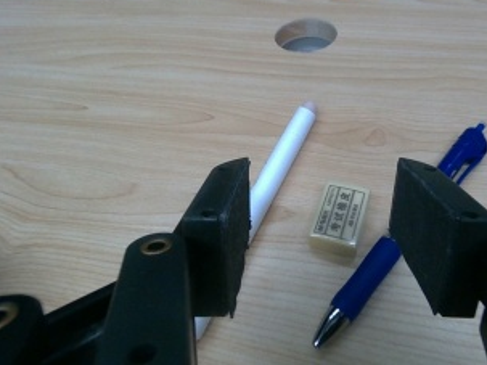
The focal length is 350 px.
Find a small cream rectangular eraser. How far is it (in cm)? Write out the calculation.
Pixel: (338, 221)
Endpoints: (317, 211), (363, 222)
Span in pixels = sqrt((363 - 317)**2 + (222 - 211)**2) = 47 px
Actual span ~ 2.1 cm
Distance = focal length * actual span / span in pixels = 350 * 2.1 / 47 = 15.6 cm
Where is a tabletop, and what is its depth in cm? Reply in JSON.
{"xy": [306, 34], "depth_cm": 29.7}
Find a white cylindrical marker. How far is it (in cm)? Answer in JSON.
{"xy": [282, 163], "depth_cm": 18.7}
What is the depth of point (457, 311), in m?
0.078
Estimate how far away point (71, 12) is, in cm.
35.0
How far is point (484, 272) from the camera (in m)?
0.074
